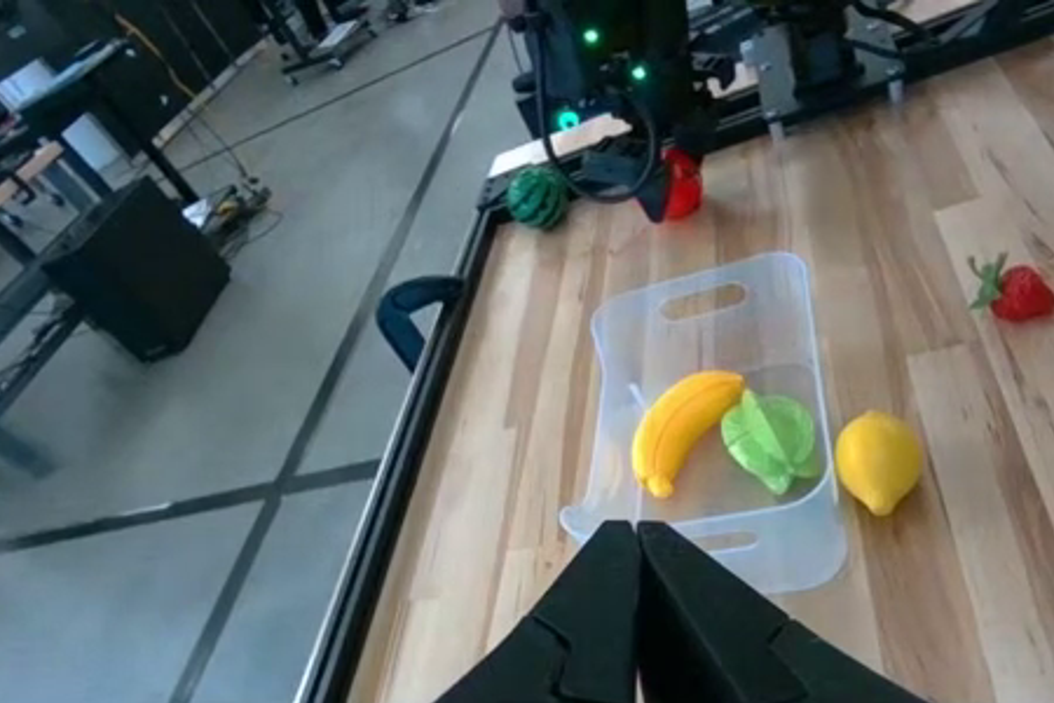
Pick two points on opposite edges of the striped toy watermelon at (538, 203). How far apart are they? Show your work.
True size ≈ 6.3 cm
Endpoints: (538, 167), (538, 228)
Size in pixels = 228 - 167 = 61 px
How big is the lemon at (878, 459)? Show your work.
True size ≈ 4.5 cm
Endpoints: (845, 429), (911, 489)
Size in pixels = sqrt((911 - 845)^2 + (489 - 429)^2) = 89 px
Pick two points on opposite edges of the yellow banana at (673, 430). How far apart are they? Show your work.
True size ≈ 8.3 cm
Endpoints: (639, 479), (717, 370)
Size in pixels = sqrt((717 - 639)^2 + (479 - 370)^2) = 134 px
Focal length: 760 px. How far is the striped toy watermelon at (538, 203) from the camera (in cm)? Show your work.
Distance = focal length * true size / size in pixels = 760 * 6.3 / 61 = 78.5 cm
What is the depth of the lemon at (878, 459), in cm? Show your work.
Distance = focal length * true size / size in pixels = 760 * 4.5 / 89 = 38.4 cm
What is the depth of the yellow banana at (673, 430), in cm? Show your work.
Distance = focal length * true size / size in pixels = 760 * 8.3 / 134 = 47.1 cm
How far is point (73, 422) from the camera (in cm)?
327.1
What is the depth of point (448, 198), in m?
3.32
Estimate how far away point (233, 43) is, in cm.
548.1
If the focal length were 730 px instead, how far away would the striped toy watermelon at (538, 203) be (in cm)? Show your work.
Distance = focal length * true size / size in pixels = 730 * 6.3 / 61 = 75.4 cm
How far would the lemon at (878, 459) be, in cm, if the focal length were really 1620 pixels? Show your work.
Distance = focal length * true size / size in pixels = 1620 * 4.5 / 89 = 81.9 cm
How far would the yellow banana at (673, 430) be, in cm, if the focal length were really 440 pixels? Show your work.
Distance = focal length * true size / size in pixels = 440 * 8.3 / 134 = 27.3 cm
